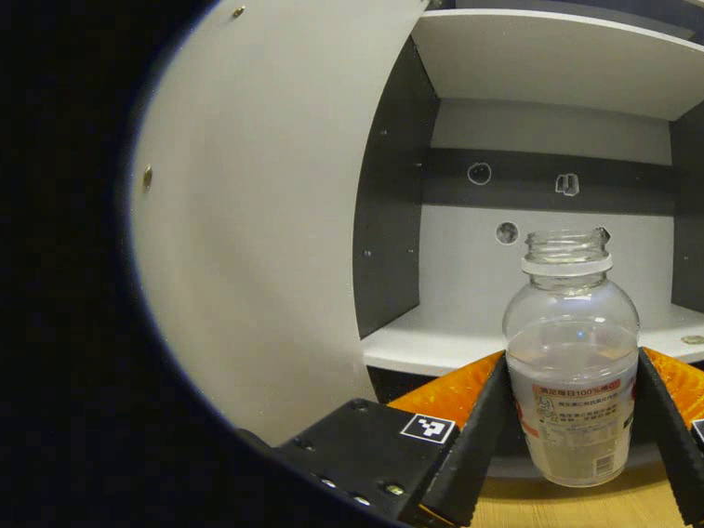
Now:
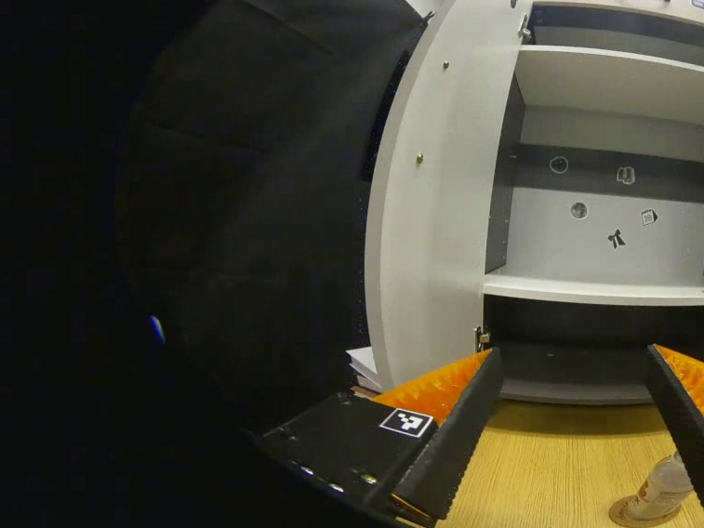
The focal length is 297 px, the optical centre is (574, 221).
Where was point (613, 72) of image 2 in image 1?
[550, 45]
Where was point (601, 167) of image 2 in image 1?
[535, 176]
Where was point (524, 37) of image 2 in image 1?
[432, 2]
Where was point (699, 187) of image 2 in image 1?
[661, 197]
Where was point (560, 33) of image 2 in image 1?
[486, 2]
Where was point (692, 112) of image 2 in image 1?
[653, 102]
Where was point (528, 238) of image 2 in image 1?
[443, 274]
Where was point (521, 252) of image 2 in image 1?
[433, 294]
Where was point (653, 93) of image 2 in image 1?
[603, 75]
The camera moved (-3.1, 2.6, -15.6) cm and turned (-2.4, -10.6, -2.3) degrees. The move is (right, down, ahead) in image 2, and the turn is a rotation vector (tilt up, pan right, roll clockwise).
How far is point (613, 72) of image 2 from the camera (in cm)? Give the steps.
Same point in image 1: (550, 45)
Lens distortion: too large to triangulate
Estimated depth ≈ 47.3 cm
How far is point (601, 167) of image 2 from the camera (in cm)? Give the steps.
Same point in image 1: (535, 176)
Lens distortion: too large to triangulate
Estimated depth ≈ 65.4 cm
